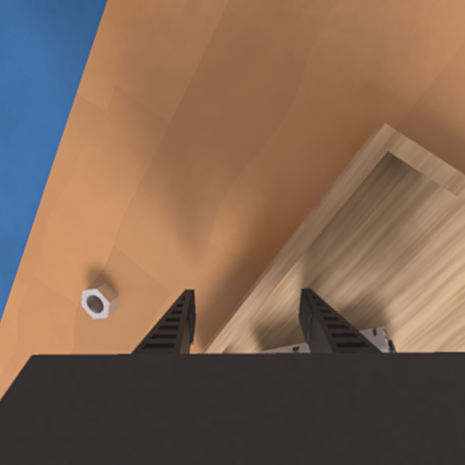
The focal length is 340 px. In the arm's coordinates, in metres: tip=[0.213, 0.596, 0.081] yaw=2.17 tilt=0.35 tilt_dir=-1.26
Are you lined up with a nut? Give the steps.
Nut: at (95, 302)
Where the gripper would land: (254, 289)
Gap right in the picture ≈ -0.101 m
Gap up in the picture ≈ -0.024 m
Picture right, in the arm's axes = (cos(yaw), sin(yaw)) = (cos(2.17), sin(2.17)) = (-0.564, 0.826)
Picture up, in the arm's axes = (-sin(yaw), cos(yaw)) = (-0.826, -0.564)
Move = gap right × picture right + gap up × picture up = -0.101 × (-0.564, 0.826) + (-0.024) × (-0.826, -0.564) = (0.077, -0.070) m
Target = tip + move = (0.213, 0.596) + (0.077, -0.070) = (0.290, 0.526) m
Distance to move = √(0.077² + (-0.070)²) = 0.104 m
Lined up (within 0.02 m)? 0.104 ≥ 0.02, so no
